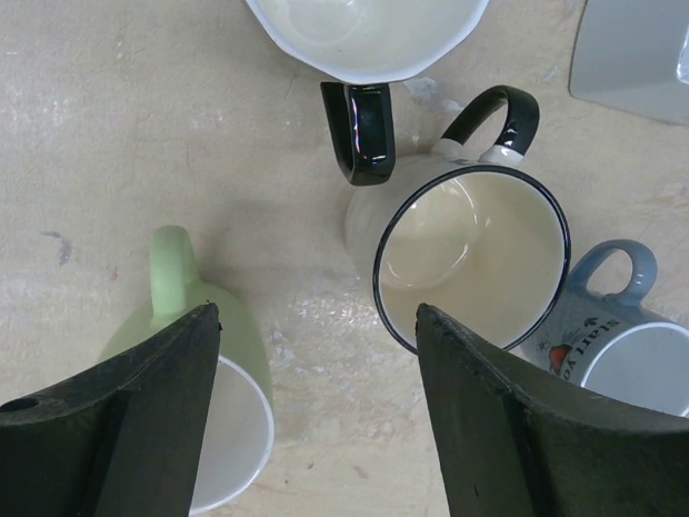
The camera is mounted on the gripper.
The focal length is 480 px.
Input: Suppose I mirror this picture across its vertical axis. Would the grey-blue mug at (636, 349) then appear on the right or left?
Output: left
Input: Moving the grey box at (675, 50) away from the photo's centre by pushing: which side is the pusher on, left or right?
Output: left
Input: Suppose the white mug at (365, 21) leans over sideways onto the green mug at (247, 349). Which side of the white mug at (365, 21) should be propped, left or right, camera's view?
Output: left
Input: Imagine showing someone this image flipped left-to-right; which object would they see farther left, the green mug at (247, 349) or the white mug at (365, 21)?
Output: the white mug
